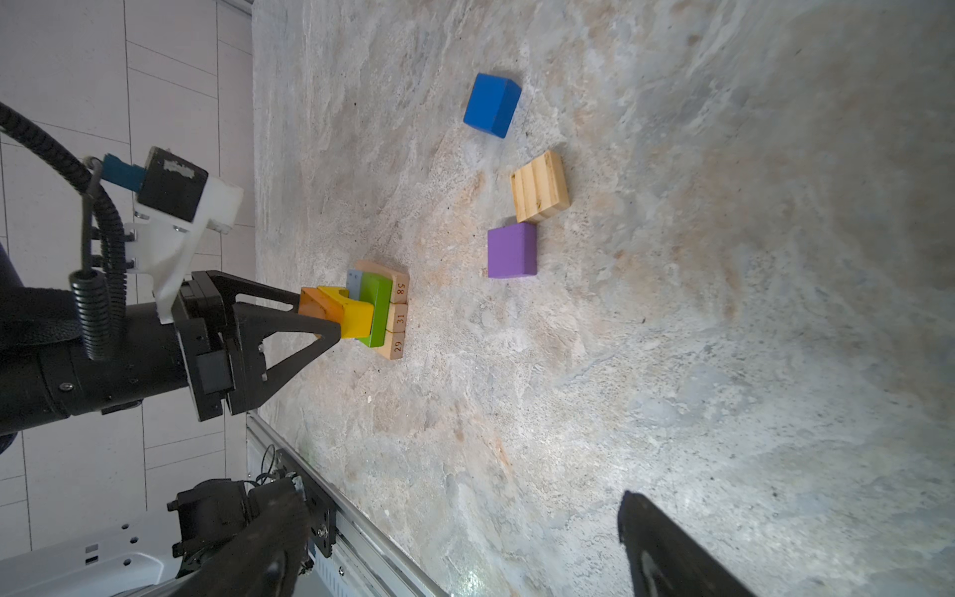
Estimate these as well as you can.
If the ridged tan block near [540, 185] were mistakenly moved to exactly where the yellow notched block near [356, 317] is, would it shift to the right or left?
Left.
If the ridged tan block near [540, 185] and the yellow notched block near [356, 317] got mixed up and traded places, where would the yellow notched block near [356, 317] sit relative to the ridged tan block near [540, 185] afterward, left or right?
Right.
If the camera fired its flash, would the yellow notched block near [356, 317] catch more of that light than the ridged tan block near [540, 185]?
No.
